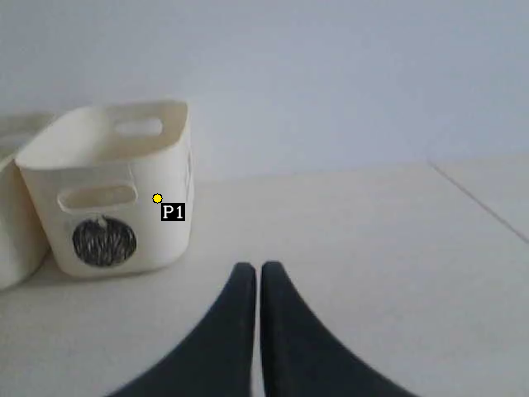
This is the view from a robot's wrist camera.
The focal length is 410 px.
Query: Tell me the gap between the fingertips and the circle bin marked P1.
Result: Around 34.6 centimeters.
